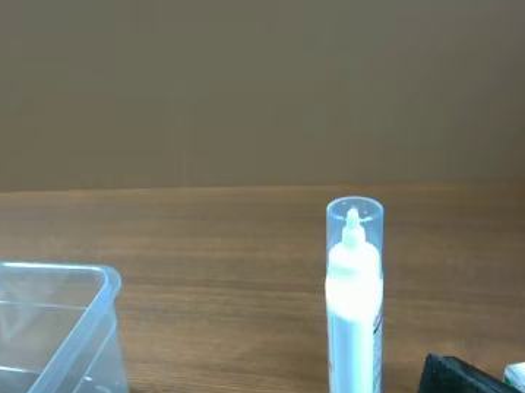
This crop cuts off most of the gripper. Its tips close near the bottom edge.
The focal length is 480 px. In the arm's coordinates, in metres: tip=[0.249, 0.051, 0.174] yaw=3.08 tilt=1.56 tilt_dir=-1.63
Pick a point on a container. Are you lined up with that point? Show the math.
Container: pixel (48, 392)
Where the gripper would land, going straight down: below the picture
Gap right in the picture: about -0.086 m
Gap up in the picture: about 0.091 m
Picture right, in the arm's axes = (cos(yaw), sin(yaw)) = (cos(3.08), sin(3.08)) = (-0.998, 0.062)
Picture up, in the arm's axes = (-sin(yaw), cos(yaw)) = (-0.062, -0.998)
Move = gap right * picture right + gap up * picture up = -0.086 * (-0.998, 0.062) + 0.091 * (-0.062, -0.998) = (0.080, -0.096) m
Target = tip + move = (0.249, 0.051) + (0.080, -0.096) = (0.329, -0.045) m
Length of the move = sqrt(0.080^2 + (-0.096)^2) = 0.125 m
Lined up (within 0.02 m)? 0.125 >= 0.02, so no
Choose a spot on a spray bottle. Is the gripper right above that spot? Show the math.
Spray bottle: pixel (353, 212)
Where the gripper would land, going straight down: below the picture
Gap right in the picture: about 0.072 m
Gap up in the picture: about 0.153 m
Picture right, in the arm's axes = (cos(yaw), sin(yaw)) = (cos(3.08), sin(3.08)) = (-0.998, 0.062)
Picture up, in the arm's axes = (-sin(yaw), cos(yaw)) = (-0.062, -0.998)
Move = gap right * picture right + gap up * picture up = 0.072 * (-0.998, 0.062) + 0.153 * (-0.062, -0.998) = (-0.081, -0.148) m
Target = tip + move = (0.249, 0.051) + (-0.081, -0.148) = (0.168, -0.097) m
Length of the move = sqrt((-0.081)^2 + (-0.148)^2) = 0.169 m
Lined up (within 0.02 m)? 0.169 >= 0.02, so no
